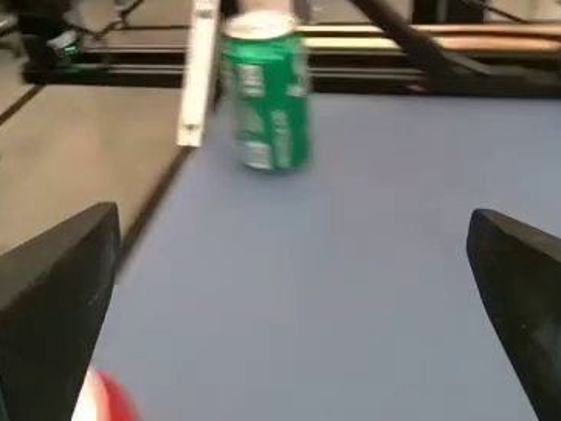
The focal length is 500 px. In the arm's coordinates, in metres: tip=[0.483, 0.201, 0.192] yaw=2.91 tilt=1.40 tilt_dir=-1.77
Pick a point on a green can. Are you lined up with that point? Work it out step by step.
Green can: pixel (264, 90)
Spot straight below the gripper: below the picture
Error right in the picture ~ -0.014 m
Error up in the picture ~ 0.259 m
Picture right, in the arm's axes = (cos(yaw), sin(yaw)) = (cos(2.91), sin(2.91)) = (-0.973, 0.230)
Picture up, in the arm's axes = (-sin(yaw), cos(yaw)) = (-0.230, -0.973)
Move = error right * picture right + error up * picture up = -0.014 * (-0.973, 0.230) + 0.259 * (-0.230, -0.973) = (-0.046, -0.255) m
Goal = tip + move = (0.483, 0.201) + (-0.046, -0.255) = (0.437, -0.054) m
Distance to move = sqrt((-0.046)**2 + (-0.255)**2) = 0.259 m
Lined up (within 0.02 m)? 0.259 >= 0.02, so no
